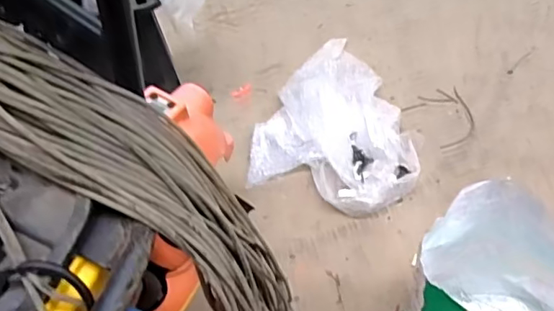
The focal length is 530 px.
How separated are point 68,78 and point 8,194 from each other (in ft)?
0.277

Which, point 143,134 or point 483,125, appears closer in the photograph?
point 143,134

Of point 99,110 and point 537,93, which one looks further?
point 537,93

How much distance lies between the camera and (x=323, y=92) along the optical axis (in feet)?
3.783

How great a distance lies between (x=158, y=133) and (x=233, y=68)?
100.8cm

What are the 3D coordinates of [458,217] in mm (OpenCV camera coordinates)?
(246, 84, 698)

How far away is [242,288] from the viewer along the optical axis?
421 mm

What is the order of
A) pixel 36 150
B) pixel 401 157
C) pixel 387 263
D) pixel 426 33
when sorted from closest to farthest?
1. pixel 36 150
2. pixel 387 263
3. pixel 401 157
4. pixel 426 33

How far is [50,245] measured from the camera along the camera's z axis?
34.7 centimetres

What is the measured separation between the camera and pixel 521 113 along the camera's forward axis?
1096 mm

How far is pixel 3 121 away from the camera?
361mm

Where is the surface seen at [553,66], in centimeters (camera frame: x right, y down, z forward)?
(65.1, -21.0, 118.6)

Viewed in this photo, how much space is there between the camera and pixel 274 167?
1.094 metres

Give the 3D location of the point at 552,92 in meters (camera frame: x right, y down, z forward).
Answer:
(0.613, -0.141, 1.124)

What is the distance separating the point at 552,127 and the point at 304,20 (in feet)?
2.398

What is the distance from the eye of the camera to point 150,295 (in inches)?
27.38

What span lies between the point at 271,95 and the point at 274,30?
0.261 metres

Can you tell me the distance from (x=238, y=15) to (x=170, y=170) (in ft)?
4.031

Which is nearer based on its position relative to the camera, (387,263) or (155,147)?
(155,147)

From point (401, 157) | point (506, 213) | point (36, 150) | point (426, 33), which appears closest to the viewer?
point (36, 150)

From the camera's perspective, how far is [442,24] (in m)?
1.350

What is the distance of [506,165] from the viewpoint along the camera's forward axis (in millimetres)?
1012

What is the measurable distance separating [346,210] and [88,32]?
686 mm
